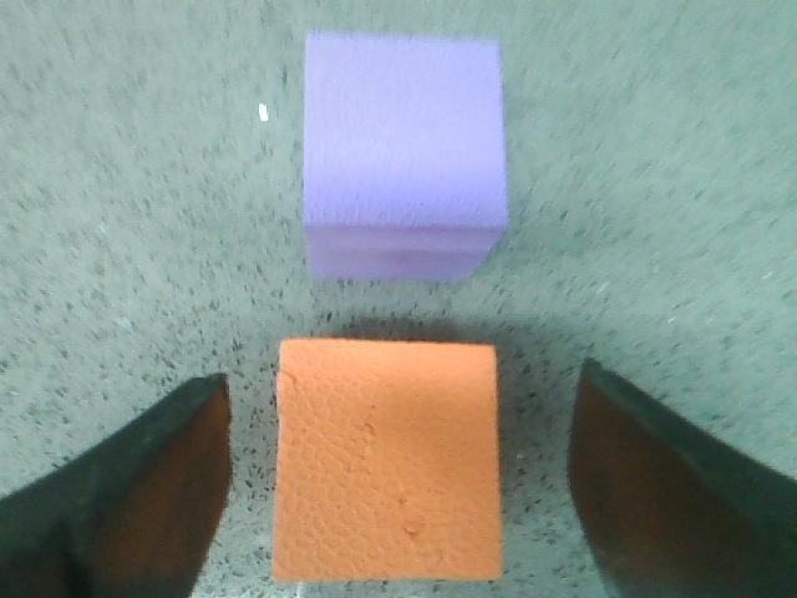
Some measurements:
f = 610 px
The purple cube at 405,158: how wide (inches)?
around 2.4 in

what is distance between the purple cube at 405,158 and the orange cube at 389,492
Measure in inches.
around 3.7 in

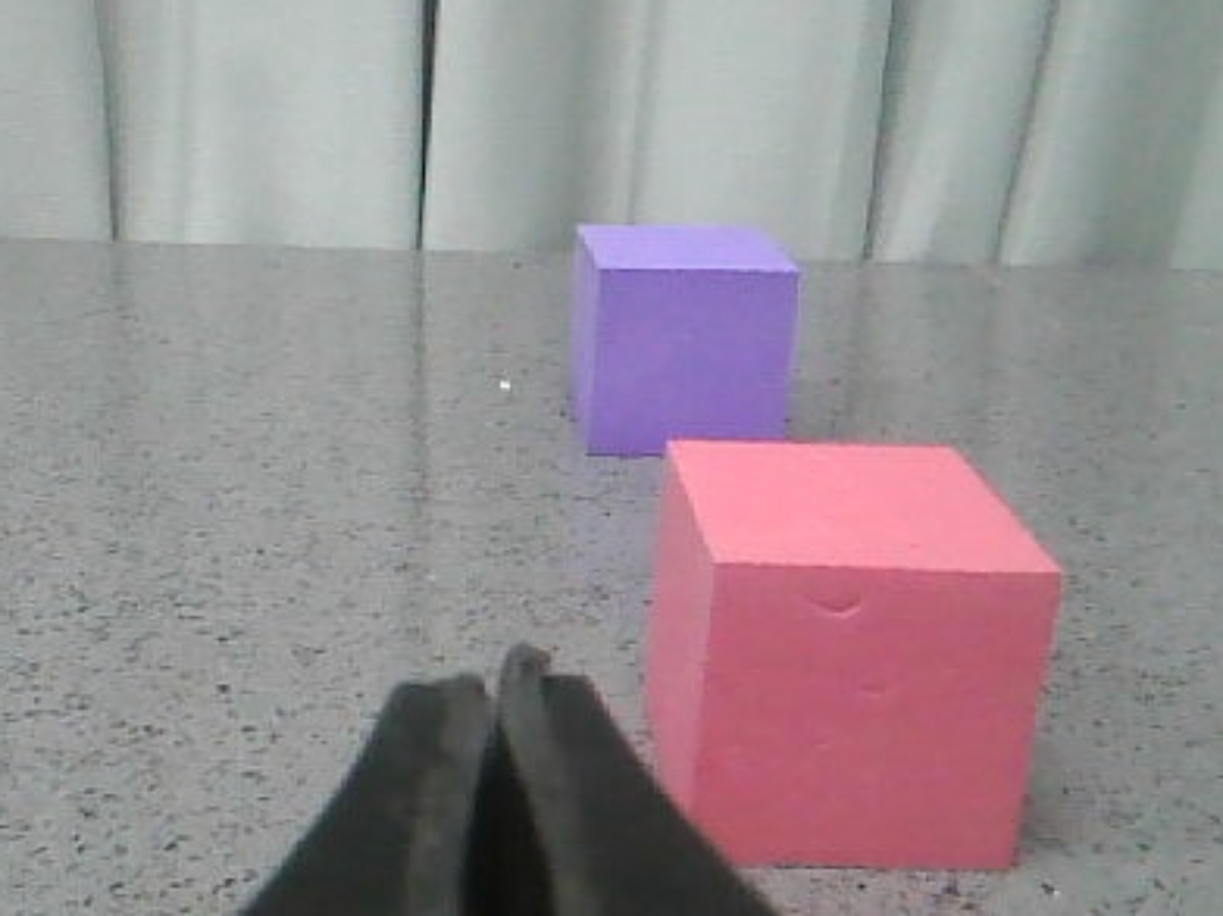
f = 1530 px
The pink cube at 855,604: how wide (inches)?
around 3.1 in

what is distance between the purple cube at 683,307 and the pink cube at 855,604
Measure in inches.
around 8.2 in

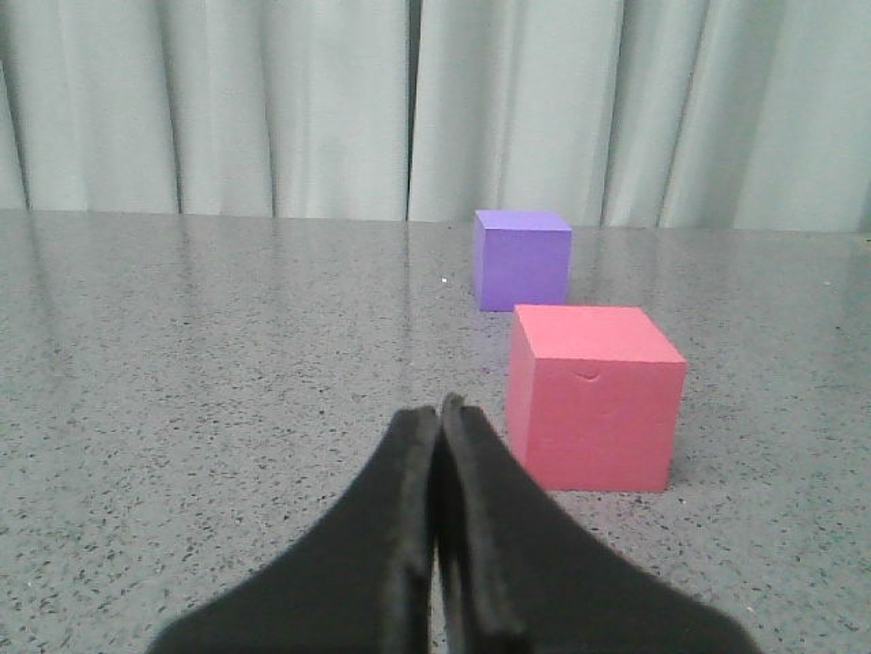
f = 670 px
what is distance between the purple cube at 521,245 and the pink cube at 596,374
Measure in inches.
around 8.2 in

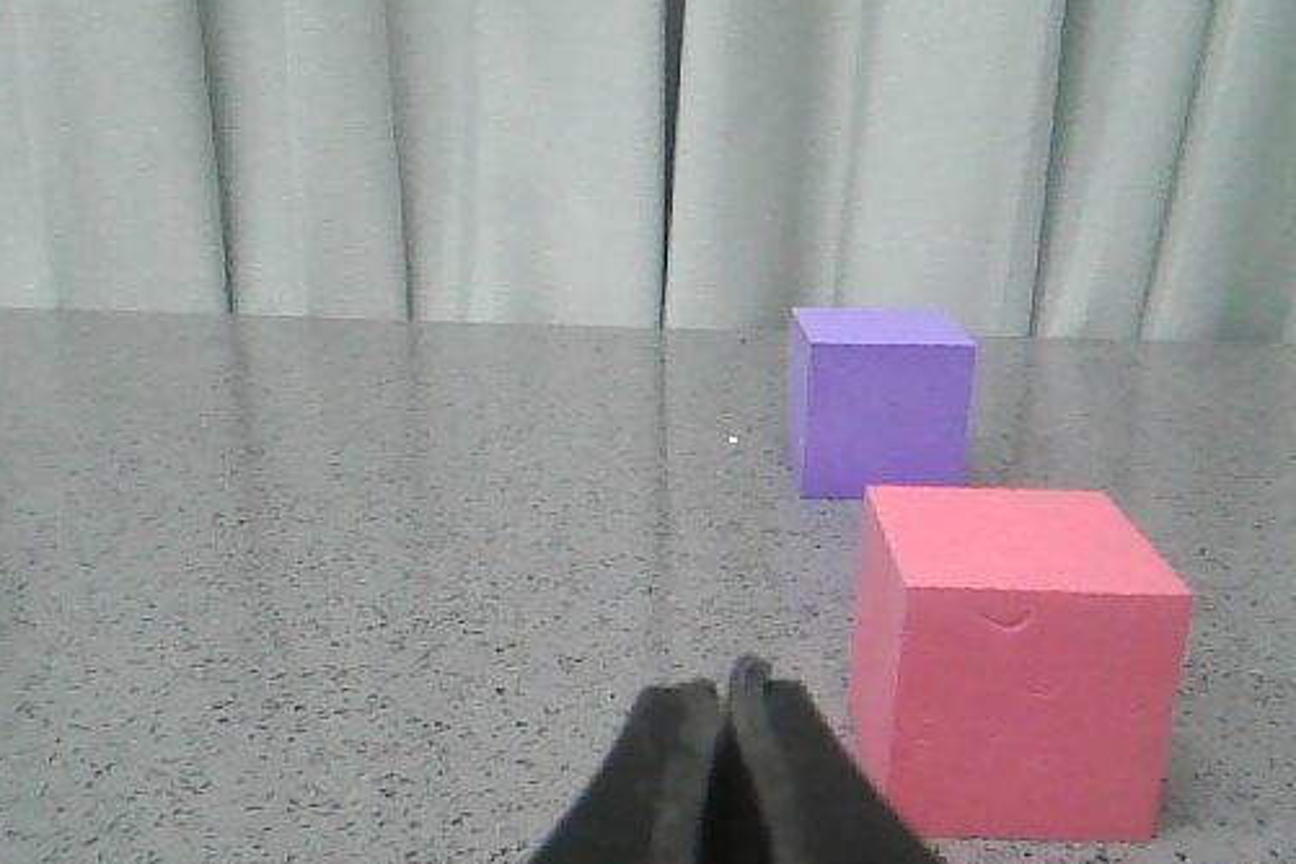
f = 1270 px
what is distance between the pink cube at 1017,614 and the purple cube at 880,376
Measure in inches.
around 8.2 in

